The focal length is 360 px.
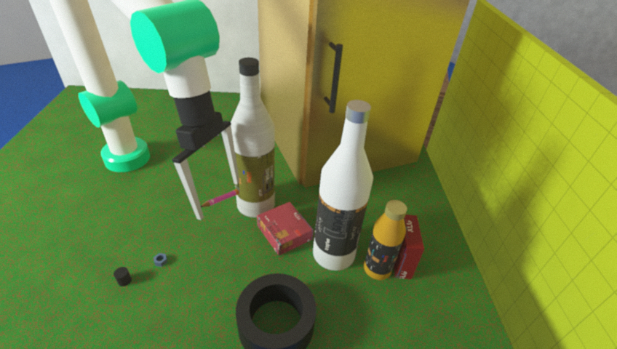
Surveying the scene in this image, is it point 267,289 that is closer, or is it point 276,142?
point 267,289

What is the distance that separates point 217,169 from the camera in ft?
2.643

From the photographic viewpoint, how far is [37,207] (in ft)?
2.267

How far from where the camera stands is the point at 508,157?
2.551 feet

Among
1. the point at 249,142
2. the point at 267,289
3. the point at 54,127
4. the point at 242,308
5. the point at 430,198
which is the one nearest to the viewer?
the point at 242,308

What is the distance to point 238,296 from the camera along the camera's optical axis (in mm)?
575

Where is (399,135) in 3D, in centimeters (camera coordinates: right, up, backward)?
(19.7, 8.5, -78.3)

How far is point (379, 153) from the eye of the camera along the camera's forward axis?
2.612 feet

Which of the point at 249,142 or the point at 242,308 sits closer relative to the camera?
the point at 242,308

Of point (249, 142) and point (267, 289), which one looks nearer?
point (267, 289)

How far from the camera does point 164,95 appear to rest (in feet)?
3.409

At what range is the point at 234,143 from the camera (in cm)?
60.3

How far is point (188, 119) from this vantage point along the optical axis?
0.481m

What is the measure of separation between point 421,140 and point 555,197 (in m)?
0.283

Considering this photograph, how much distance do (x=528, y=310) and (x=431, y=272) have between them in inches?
9.41

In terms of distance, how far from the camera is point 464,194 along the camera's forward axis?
38.17 inches

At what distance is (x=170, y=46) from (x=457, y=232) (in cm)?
59.7

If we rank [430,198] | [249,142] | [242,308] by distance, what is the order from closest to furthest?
[242,308] → [249,142] → [430,198]

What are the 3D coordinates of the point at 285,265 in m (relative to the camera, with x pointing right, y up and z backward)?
(-0.040, -0.158, -0.624)

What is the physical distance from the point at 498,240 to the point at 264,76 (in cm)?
65.9

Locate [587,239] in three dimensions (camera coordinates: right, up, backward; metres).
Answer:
(0.439, -0.102, -0.566)

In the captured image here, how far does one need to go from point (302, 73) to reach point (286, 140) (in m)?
0.207

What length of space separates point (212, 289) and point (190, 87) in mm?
322
